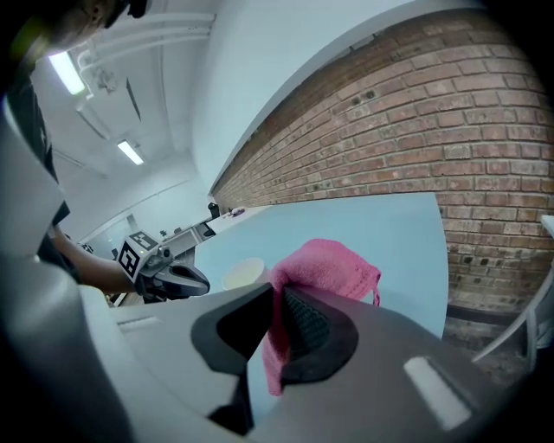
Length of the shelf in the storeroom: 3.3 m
Depth estimate for the cloth at (327,266), please.
~0.10 m

The spot at (242,273): more than 0.093 m from the lens or not?
yep

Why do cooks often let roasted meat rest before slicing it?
Resting helps the meat keep more of its juices when it is cut.

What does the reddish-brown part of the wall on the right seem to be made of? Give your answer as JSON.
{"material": "brick"}

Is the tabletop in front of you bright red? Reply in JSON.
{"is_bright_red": false, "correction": "The tabletop is light blue."}

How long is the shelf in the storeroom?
The shelf in the storeroom is 3.3 m long.

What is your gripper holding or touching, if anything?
A pink cloth

